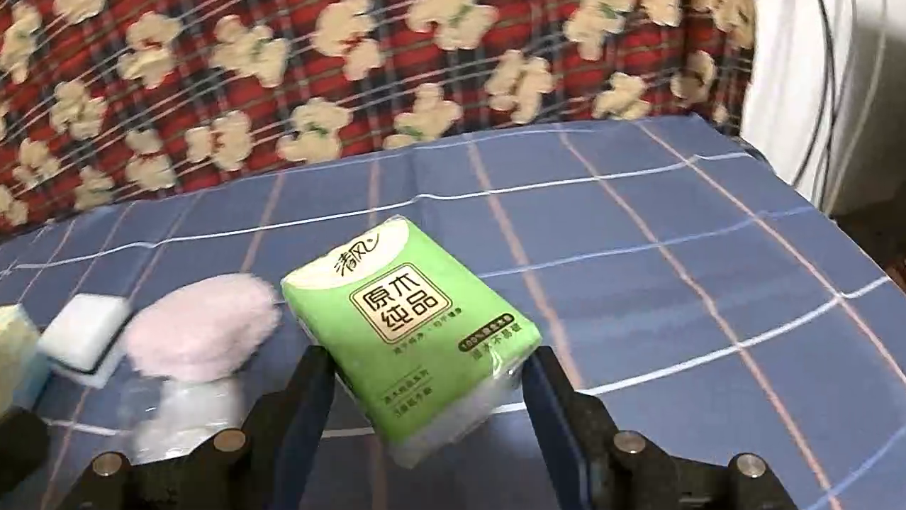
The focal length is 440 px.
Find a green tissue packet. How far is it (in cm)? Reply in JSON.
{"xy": [427, 348], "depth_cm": 10.8}
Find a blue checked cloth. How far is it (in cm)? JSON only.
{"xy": [698, 297], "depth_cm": 20.3}
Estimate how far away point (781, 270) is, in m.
0.203
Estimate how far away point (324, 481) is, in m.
0.150
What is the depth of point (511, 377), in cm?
11.0
